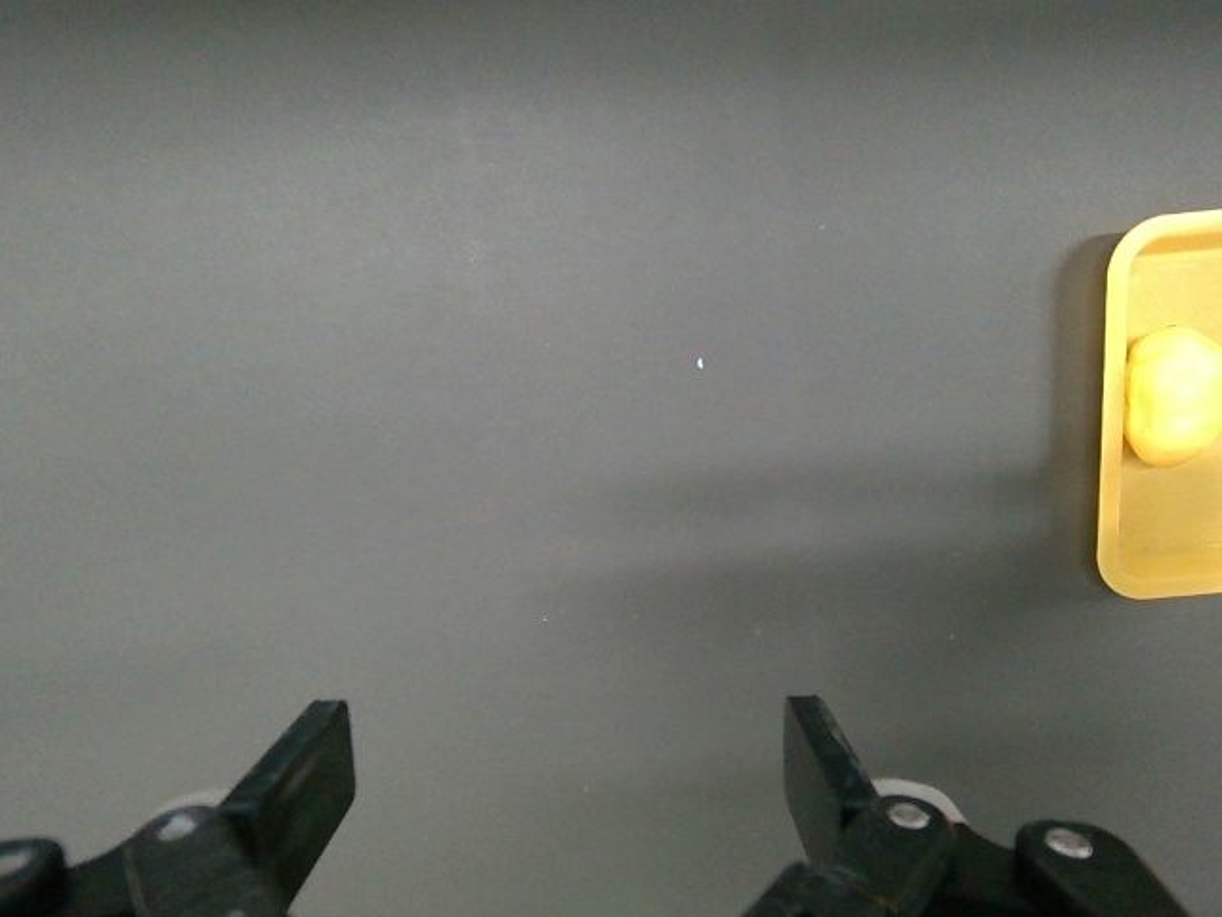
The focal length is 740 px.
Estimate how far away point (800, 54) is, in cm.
48.0
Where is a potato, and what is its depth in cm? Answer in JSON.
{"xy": [1167, 396], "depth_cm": 47.9}
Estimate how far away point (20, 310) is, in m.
0.508
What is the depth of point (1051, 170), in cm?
49.5
